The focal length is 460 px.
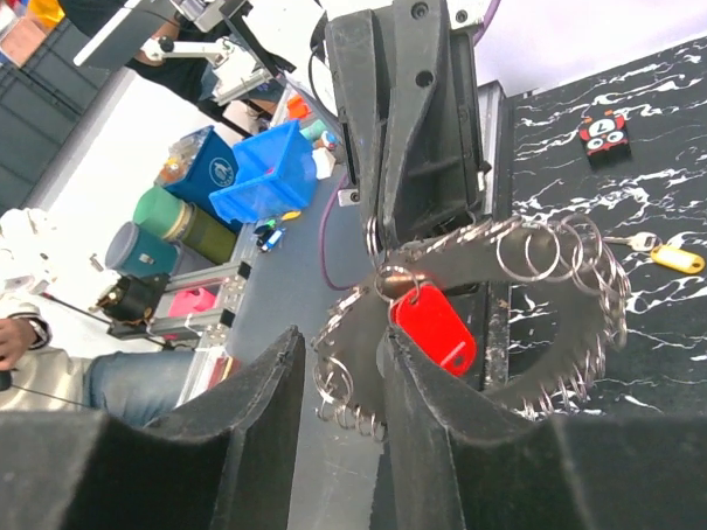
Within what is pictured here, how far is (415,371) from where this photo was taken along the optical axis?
0.099 m

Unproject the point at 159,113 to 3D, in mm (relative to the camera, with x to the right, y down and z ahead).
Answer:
(-1055, -822, 2477)

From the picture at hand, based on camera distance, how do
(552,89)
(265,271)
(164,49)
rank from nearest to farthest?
(552,89) → (265,271) → (164,49)

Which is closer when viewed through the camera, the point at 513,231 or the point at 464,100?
the point at 513,231

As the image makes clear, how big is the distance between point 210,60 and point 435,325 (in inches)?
58.51

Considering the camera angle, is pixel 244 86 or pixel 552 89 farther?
pixel 244 86

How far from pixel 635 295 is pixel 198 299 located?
0.797 meters

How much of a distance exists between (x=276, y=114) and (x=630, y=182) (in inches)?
34.70

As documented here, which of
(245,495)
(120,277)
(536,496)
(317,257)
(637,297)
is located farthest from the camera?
(120,277)

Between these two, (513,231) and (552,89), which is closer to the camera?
(513,231)

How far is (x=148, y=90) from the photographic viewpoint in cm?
242.7

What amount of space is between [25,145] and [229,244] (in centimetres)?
103.5

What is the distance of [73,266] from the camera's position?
0.988 m

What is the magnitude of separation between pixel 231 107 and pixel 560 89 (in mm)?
1518

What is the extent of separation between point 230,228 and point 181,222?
1.121ft

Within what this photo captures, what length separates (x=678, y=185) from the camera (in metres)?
0.521

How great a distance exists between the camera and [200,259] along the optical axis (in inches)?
94.72

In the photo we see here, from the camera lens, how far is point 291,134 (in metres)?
0.903

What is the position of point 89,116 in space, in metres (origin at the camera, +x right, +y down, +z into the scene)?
(-1.306, -0.736, 2.240)

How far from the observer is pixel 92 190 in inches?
86.99

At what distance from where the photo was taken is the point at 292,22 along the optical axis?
0.422 m

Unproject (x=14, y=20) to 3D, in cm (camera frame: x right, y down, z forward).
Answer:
(-152.7, -110.3, 204.5)

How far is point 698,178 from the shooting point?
0.512 m
